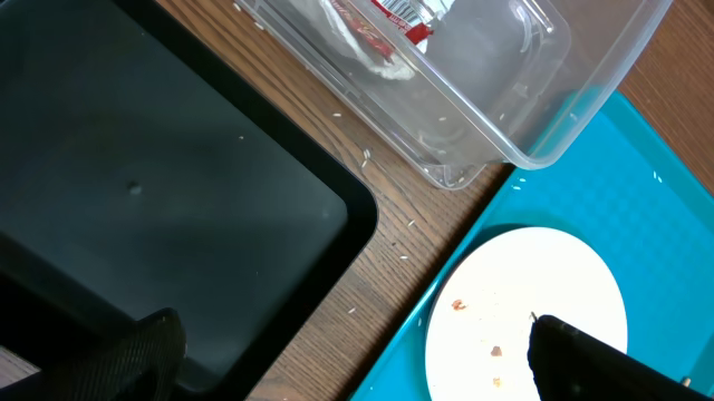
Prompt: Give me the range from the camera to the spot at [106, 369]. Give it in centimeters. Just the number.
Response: 6.7

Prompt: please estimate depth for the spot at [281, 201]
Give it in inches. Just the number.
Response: 10.0

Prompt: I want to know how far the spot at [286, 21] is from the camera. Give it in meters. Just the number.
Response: 0.253

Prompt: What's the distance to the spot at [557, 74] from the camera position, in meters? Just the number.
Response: 0.312

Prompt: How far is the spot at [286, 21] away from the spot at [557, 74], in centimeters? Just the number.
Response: 23.2

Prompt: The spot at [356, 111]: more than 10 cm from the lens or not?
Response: Yes

